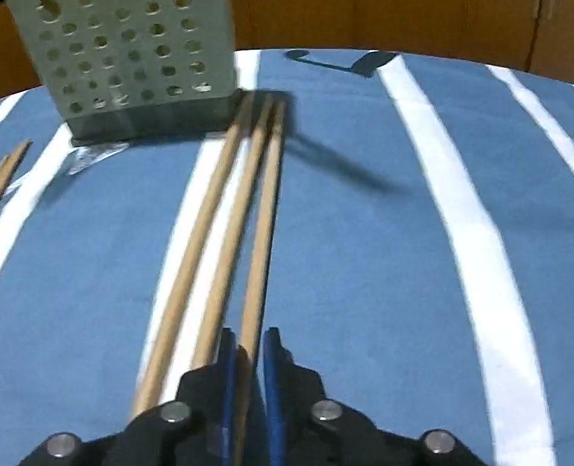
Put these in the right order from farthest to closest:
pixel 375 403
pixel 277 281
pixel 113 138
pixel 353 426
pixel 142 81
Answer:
1. pixel 113 138
2. pixel 142 81
3. pixel 277 281
4. pixel 375 403
5. pixel 353 426

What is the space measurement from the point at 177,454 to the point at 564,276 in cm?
19.2

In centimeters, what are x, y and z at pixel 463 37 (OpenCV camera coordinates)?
(73.3, -79.1, 122.2)

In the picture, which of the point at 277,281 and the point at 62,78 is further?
the point at 62,78

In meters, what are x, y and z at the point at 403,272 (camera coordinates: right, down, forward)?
(0.052, 0.017, 0.158)

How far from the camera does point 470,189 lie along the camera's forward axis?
19.5cm

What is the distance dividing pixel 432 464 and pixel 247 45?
57.81 inches

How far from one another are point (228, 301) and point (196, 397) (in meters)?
0.07

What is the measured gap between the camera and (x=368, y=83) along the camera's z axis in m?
0.28

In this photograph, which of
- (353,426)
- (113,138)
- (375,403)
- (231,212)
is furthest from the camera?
(113,138)

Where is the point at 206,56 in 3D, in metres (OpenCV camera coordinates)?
(-0.045, -0.106, 0.198)

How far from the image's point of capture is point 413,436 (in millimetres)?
111

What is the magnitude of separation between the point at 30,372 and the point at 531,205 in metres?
0.28

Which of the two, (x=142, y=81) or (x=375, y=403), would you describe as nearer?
(x=375, y=403)

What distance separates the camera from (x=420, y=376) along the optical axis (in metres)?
0.13

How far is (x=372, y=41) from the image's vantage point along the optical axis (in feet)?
4.20

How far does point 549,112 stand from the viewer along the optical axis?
0.27 m

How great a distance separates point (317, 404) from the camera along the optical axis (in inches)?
3.16

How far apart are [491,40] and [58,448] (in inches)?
66.93

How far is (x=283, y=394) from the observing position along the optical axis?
8.6 centimetres

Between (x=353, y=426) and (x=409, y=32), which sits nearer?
(x=353, y=426)

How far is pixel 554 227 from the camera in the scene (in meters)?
0.17

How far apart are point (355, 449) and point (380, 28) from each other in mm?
1478
